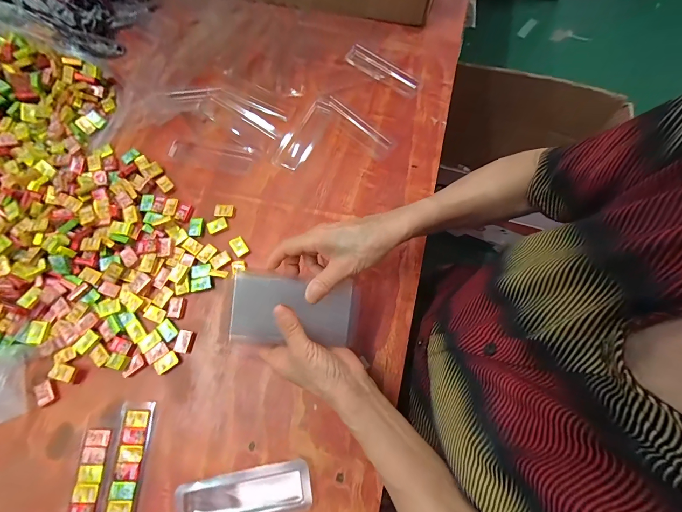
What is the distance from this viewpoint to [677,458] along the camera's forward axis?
0.15m

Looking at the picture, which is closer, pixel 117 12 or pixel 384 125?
pixel 384 125

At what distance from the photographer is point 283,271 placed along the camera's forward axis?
34.6cm

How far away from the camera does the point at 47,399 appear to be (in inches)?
14.25

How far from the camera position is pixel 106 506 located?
1.069 feet

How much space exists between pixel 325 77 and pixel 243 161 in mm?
196

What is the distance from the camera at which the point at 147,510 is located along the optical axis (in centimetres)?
32.9

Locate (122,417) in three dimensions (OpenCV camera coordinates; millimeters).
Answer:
(-247, 183, 354)

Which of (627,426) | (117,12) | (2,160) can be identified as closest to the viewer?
(627,426)

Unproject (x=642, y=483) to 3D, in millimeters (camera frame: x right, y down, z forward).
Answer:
(151, 114, 157)

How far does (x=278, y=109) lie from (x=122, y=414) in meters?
0.45

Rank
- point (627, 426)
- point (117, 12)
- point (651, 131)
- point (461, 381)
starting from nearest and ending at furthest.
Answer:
point (627, 426) → point (651, 131) → point (461, 381) → point (117, 12)

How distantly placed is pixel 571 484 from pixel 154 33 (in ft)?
2.44

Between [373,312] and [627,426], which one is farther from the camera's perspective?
[373,312]

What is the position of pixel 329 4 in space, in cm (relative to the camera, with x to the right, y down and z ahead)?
(-2.3, -49.5, 61.7)

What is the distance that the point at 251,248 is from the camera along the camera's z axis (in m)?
0.42

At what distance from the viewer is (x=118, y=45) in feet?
1.72

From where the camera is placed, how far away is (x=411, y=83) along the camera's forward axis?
507 millimetres

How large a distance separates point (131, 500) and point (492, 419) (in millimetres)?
371

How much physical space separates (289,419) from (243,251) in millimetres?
212

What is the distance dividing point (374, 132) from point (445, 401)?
0.37 meters

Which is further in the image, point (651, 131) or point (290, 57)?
point (290, 57)

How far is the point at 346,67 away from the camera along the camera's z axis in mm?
511
